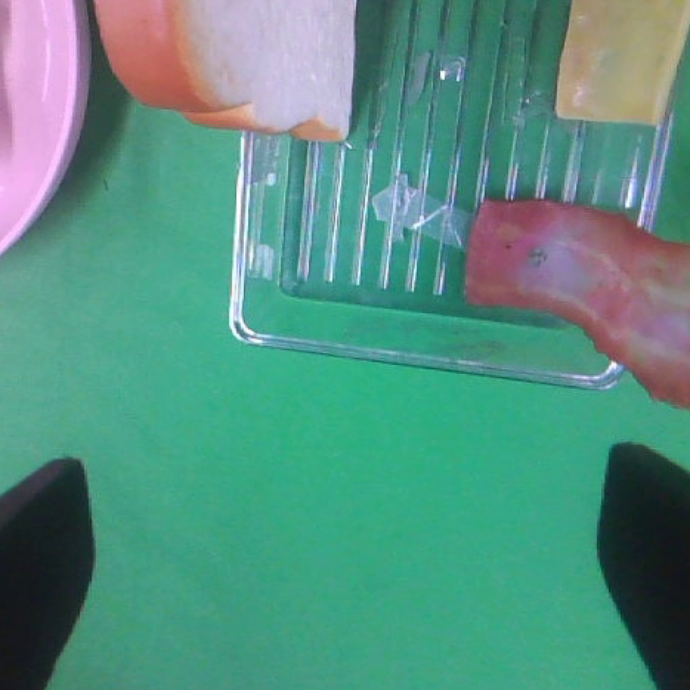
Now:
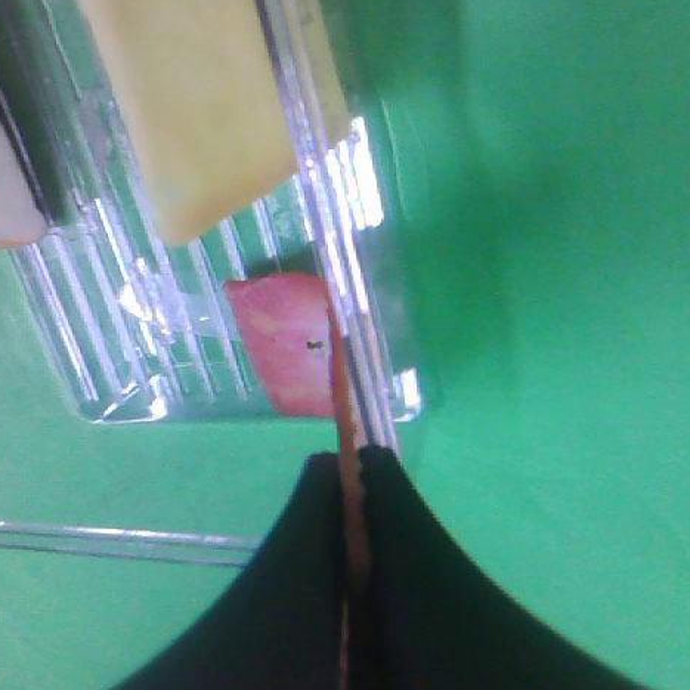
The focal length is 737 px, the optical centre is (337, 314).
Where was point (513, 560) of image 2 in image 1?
[590, 444]
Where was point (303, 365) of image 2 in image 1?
[515, 270]
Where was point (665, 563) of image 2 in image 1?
out of view
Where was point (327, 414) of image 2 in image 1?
[515, 309]
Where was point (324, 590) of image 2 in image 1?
on the gripper
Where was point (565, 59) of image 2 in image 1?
out of view
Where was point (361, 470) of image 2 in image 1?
on the gripper
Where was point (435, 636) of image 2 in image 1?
on the gripper
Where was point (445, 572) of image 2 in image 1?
on the gripper
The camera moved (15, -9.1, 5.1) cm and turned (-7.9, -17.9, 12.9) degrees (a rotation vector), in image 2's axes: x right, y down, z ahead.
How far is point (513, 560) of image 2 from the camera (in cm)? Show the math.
Match in image 1: (590, 444)
Lens distortion: small
With the camera's turn undone = (590, 444) rotated by (7.9, 17.9, -12.9) degrees = (899, 257)
Shift in x = 899 - 513 = 386 px
Pixels from centre = 899 - 337 = 562 px
Depth = (focal length * move right - pixels from centre * move ahead) / shift = (737 * 15 - 562 * 5.1) / 386 = (11055 - 2866.2) / 386 = 8188.8 / 386 = 21.2 cm
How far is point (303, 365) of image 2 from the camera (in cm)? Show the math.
Match in image 1: (515, 270)
Lens distortion: small
With the camera's turn undone = (515, 270) rotated by (7.9, 17.9, -12.9) degrees = (764, 79)
Shift in x = 764 - 303 = 461 px
Pixels from centre = 764 - 337 = 427 px
Depth = (focal length * move right - pixels from centre * move ahead) / shift = (737 * 15 - 427 * 5.1) / 461 = (11055 - 2177.7) / 461 = 8877.3 / 461 = 19.3 cm
